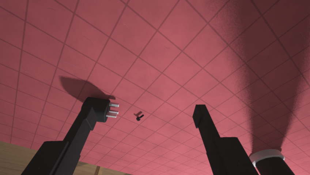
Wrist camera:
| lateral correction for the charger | 8.3 cm to the left |
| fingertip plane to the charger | 6.2 cm |
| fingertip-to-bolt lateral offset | 2.2 cm to the left |
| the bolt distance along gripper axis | 8.3 cm |
